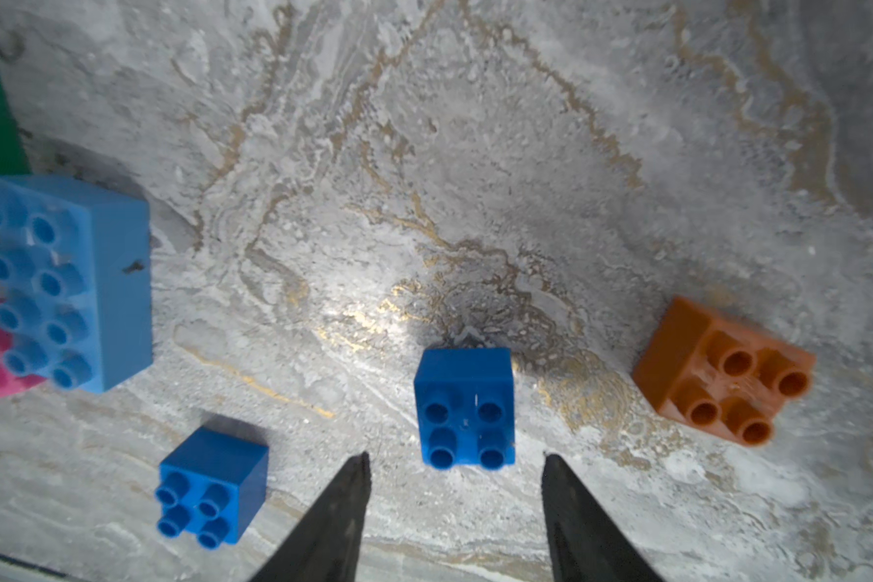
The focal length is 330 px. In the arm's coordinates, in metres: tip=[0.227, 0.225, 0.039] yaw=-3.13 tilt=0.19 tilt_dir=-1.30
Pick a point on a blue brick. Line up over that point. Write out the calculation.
Blue brick: at (463, 408)
Where the gripper would land: (460, 453)
Error right in the image: about 0.000 m
Error up in the image: about 0.014 m
Image right, in the arm's axes = (cos(yaw), sin(yaw)) = (cos(-3.13), sin(-3.13)) = (-1.000, -0.012)
Image up, in the arm's axes = (-sin(yaw), cos(yaw)) = (0.012, -1.000)
Move = error right * image right + error up * image up = 0.000 * (-1.000, -0.012) + 0.014 * (0.012, -1.000) = (0.000, -0.014) m
Target = tip + move = (0.227, 0.225) + (0.000, -0.014) = (0.227, 0.211) m
Distance to move = sqrt(0.000^2 + (-0.014)^2) = 0.014 m
Already lined up (within 0.02 m)? 0.014 < 0.02, so yes
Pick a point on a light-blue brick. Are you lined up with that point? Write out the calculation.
Light-blue brick: at (71, 282)
Where the gripper would land: (460, 453)
Error right in the image: about -0.123 m
Error up in the image: about 0.046 m
Image right, in the arm's axes = (cos(yaw), sin(yaw)) = (cos(-3.13), sin(-3.13)) = (-1.000, -0.012)
Image up, in the arm's axes = (-sin(yaw), cos(yaw)) = (0.012, -1.000)
Move = error right * image right + error up * image up = -0.123 * (-1.000, -0.012) + 0.046 * (0.012, -1.000) = (0.124, -0.045) m
Target = tip + move = (0.227, 0.225) + (0.124, -0.045) = (0.351, 0.180) m
Distance to move = sqrt(0.124^2 + (-0.045)^2) = 0.132 m
Lined up (within 0.02 m)? 0.132 >= 0.02, so no
